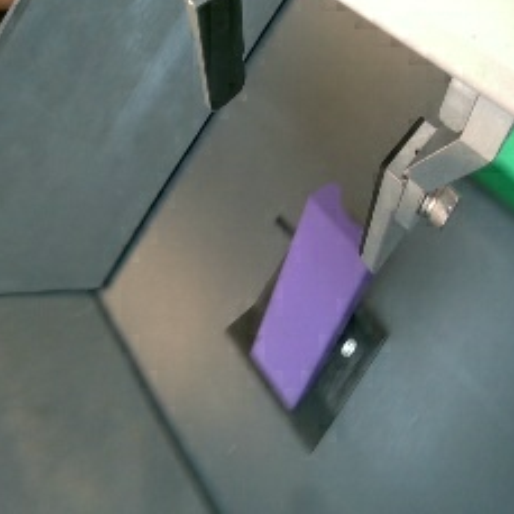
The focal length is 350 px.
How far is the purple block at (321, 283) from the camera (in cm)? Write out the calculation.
Real span ≈ 15.2 cm
Edges: (280, 395), (347, 216)
Span in the image = sqrt((347 - 280)^2 + (395 - 216)^2) = 191 px
Distance from the camera = focal length * real span / span in the image = 350 * 15.2 / 191 = 27.9 cm
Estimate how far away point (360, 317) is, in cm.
33.1
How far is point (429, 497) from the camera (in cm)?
30.9
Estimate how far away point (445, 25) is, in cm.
7.4
